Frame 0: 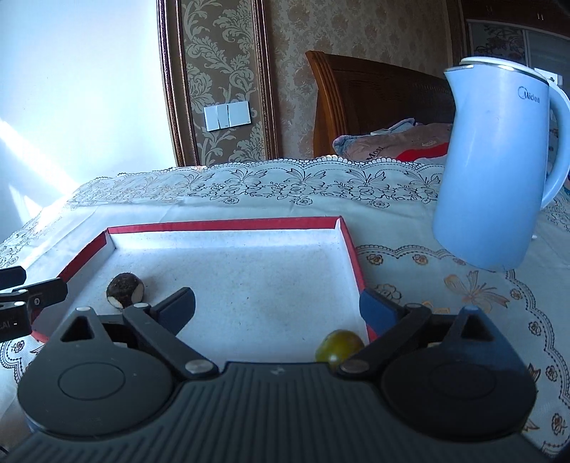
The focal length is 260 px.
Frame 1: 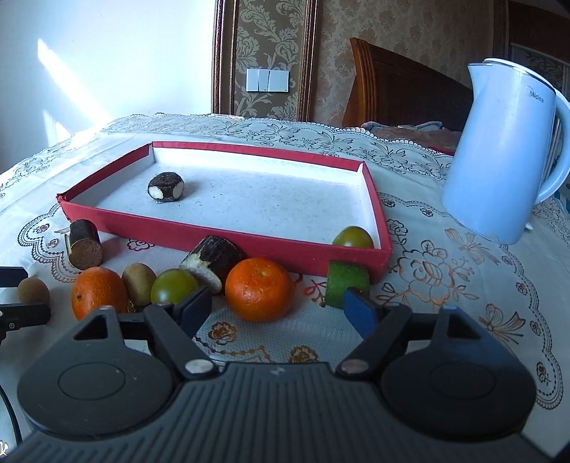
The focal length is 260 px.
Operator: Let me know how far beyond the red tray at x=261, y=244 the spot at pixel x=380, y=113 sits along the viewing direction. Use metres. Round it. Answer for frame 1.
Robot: Around 0.93 metres
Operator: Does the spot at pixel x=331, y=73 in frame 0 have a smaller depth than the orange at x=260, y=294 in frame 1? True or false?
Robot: False
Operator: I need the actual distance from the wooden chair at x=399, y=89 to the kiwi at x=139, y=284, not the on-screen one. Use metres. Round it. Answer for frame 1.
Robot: Around 1.43 metres
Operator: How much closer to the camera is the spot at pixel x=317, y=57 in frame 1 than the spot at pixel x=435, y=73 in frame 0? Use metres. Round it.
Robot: 0.72 metres
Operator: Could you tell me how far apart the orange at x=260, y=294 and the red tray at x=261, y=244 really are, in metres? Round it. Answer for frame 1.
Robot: Around 0.05 metres
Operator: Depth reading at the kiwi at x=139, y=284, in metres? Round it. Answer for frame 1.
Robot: Around 0.16 metres
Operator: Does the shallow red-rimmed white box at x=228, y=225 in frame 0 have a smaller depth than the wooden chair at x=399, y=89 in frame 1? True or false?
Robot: True
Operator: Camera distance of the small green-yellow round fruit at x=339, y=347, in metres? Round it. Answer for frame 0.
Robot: Around 0.16 metres
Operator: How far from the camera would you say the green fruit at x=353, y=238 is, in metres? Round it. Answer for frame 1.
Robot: Around 0.20 metres
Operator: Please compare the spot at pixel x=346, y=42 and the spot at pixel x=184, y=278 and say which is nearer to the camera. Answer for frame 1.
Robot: The spot at pixel x=184, y=278
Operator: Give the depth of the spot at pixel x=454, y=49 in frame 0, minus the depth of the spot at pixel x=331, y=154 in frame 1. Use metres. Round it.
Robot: 1.26 metres
